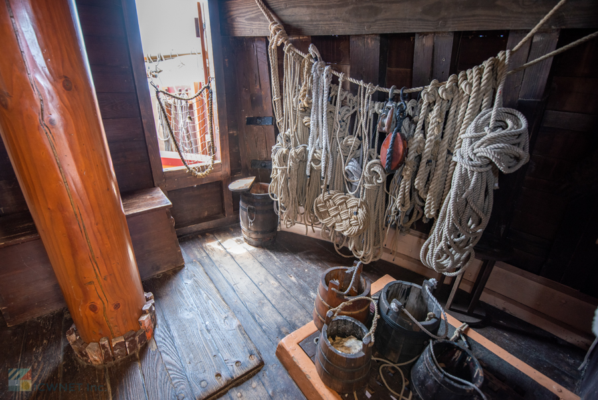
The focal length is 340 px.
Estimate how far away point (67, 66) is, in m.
1.134
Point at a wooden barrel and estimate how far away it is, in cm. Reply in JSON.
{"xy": [402, 326], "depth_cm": 129.6}
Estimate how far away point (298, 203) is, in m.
2.146
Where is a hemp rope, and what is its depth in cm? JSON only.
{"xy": [476, 182], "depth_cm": 137.8}
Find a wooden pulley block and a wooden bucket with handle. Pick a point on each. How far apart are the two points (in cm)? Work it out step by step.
Wooden pulley block: pixel (395, 139), depth: about 157.8 cm
Wooden bucket with handle: pixel (340, 361), depth: about 119.7 cm
Offset in the image plane: about 91.3 cm
Depth offset = 157.8 - 119.7 = 38.1 cm
Distance = sqrt(offset in the image plane^2 + depth offset^2) = sqrt(91.3^2 + 38.1^2) = 98.9 cm
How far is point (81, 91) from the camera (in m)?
1.179
